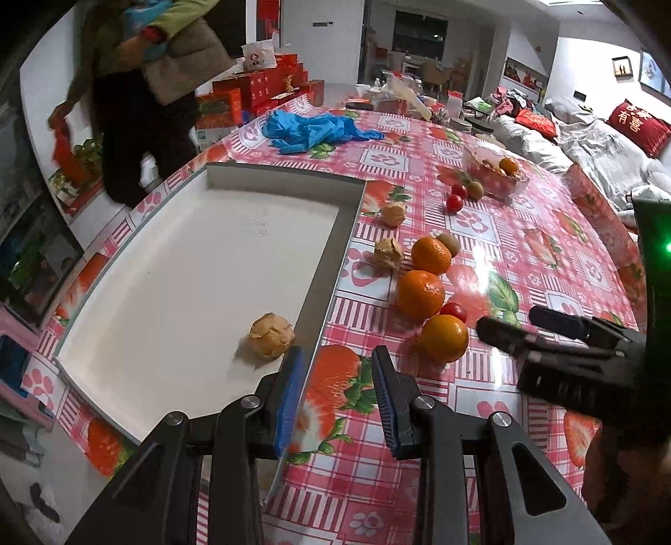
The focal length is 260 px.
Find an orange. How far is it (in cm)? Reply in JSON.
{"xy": [420, 292], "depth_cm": 17.9}
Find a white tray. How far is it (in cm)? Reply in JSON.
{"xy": [245, 243], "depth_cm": 23.6}
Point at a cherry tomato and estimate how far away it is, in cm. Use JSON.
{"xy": [457, 307], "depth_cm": 18.7}
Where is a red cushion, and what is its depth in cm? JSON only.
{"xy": [529, 120], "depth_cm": 143.7}
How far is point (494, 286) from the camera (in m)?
0.226
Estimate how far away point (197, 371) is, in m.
0.158
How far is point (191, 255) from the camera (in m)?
0.223
